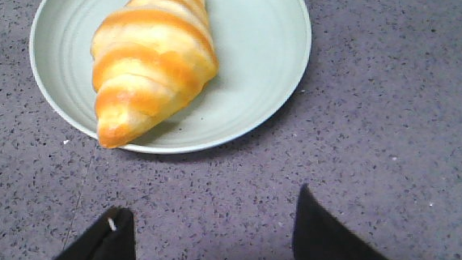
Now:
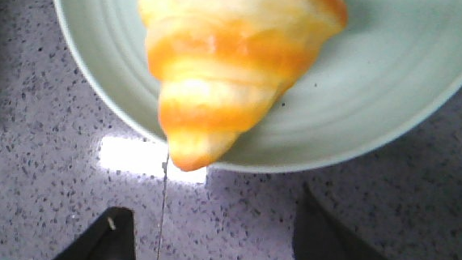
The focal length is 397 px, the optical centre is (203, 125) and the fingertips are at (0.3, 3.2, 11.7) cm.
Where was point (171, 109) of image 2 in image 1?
[105, 94]
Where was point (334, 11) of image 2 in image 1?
[209, 52]
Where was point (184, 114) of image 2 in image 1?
[114, 95]
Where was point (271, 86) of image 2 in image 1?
[172, 89]
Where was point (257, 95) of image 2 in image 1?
[163, 91]
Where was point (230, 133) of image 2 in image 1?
[143, 114]
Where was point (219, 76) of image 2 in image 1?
[141, 74]
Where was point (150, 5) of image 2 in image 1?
[100, 39]
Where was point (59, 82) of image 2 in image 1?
[9, 112]
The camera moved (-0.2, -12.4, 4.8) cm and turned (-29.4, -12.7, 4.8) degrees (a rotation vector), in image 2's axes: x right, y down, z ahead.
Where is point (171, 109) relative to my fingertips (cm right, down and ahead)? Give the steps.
In image 1: (105, 94)
Lens distortion: small
Corrected for the turn = (105, 94) rotated by (29.4, 12.7, -4.8) degrees = (175, -130)
Disparity in y = -130 − 109 = -239 px
Pixels from centre = -130 − 125 = -255 px
Depth = (focal length × move down − pixels from centre × move ahead) ÷ disparity = (397 × (-12.4) − (-255) × 4.8) ÷ (-239) = (-4922.8 − (-1224)) ÷ (-239) = -3698.8 ÷ (-239) = 15.5 cm
Right of the camera = (x − centre x) × depth ÷ focal length = (171 − 203) × 15.5 ÷ 397 = -1.2 cm
Down from the camera = (y − centre y) × depth ÷ focal length = (109 − 125) × 15.5 ÷ 397 = -0.6 cm
From the fingertips = (right, down, depth) − fingertips = (-1.2, -0.6, 15.5) − (0.3, 3.2, 11.7) = (-1.5, -3.8, 3.8) cm
Between the fingers? no
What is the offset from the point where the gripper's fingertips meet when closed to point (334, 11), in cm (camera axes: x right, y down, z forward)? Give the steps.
In image 1: (209, 52)
Lens distortion: small
Corrected for the turn = (209, 52) rotated by (29.4, 12.7, -4.8) degrees = (297, -219)
Disparity in y = -219 − 11 = -230 px
Pixels from centre = -219 − 125 = -344 px
Depth = (focal length × move down − pixels from centre × move ahead) ÷ disparity = (397 × (-12.4) − (-344) × 4.8) ÷ (-230) = (-4922.8 − (-1651.2)) ÷ (-230) = -3271.6 ÷ (-230) = 14.2 cm
Right of the camera = (x − centre x) × depth ÷ focal length = (334 − 203) × 14.2 ÷ 397 = 4.7 cm
Down from the camera = (y − centre y) × depth ÷ focal length = (11 − 125) × 14.2 ÷ 397 = -4.1 cm
From the fingertips = (right, down, depth) − fingertips = (4.7, -4.1, 14.2) − (0.3, 3.2, 11.7) = (4.4, -7.3, 2.5) cm
Between the fingers? no
